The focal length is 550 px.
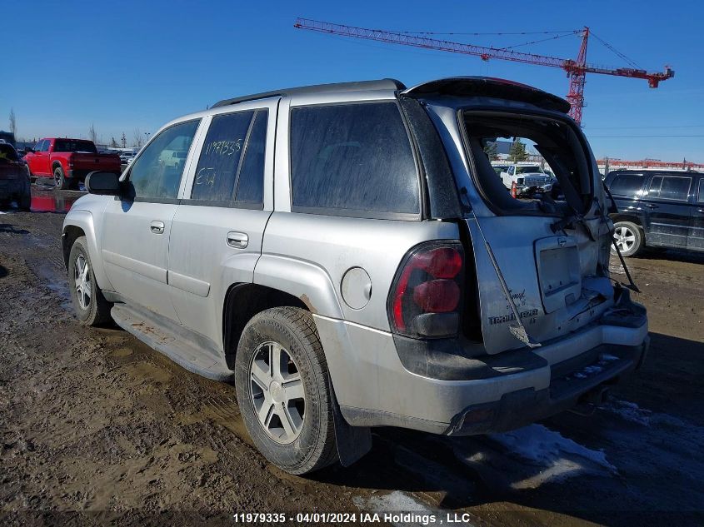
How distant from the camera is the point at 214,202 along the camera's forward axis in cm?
357

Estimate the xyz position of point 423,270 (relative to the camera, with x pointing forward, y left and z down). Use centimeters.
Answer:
(232, -30, 3)

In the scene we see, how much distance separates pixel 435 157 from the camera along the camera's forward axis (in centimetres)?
252

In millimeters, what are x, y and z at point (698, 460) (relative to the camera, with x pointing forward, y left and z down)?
(3312, -2089, 1190)

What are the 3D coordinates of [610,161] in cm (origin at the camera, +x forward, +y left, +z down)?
(4038, -1897, -747)

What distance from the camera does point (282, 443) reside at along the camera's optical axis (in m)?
2.96

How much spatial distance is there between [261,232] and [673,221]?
10169 mm

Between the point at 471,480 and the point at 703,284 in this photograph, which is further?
the point at 703,284

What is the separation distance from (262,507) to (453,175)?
6.13 feet

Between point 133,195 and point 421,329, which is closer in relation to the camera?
point 421,329

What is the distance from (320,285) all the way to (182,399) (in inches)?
73.3

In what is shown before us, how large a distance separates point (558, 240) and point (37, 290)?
6.13 metres

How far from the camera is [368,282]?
2.43 meters

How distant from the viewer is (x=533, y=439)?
136 inches

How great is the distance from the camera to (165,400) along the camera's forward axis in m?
3.85

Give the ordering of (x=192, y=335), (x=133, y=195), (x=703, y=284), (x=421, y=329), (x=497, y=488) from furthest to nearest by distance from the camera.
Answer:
(x=703, y=284) → (x=133, y=195) → (x=192, y=335) → (x=497, y=488) → (x=421, y=329)

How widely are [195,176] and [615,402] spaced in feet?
11.4

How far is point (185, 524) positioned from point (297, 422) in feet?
2.32

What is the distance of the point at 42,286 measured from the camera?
22.3 feet

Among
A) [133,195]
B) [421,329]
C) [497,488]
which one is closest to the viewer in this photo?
[421,329]

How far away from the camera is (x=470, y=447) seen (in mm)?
3336

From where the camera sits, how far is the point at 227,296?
3252 millimetres
